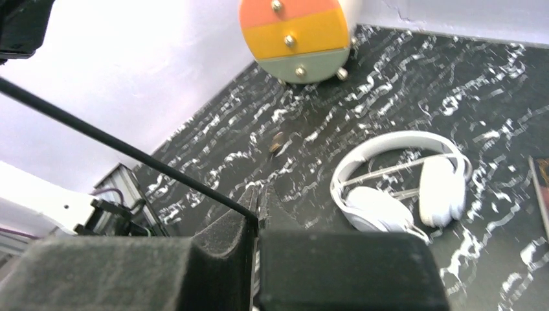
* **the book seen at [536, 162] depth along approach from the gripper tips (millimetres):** 151
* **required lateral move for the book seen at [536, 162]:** right
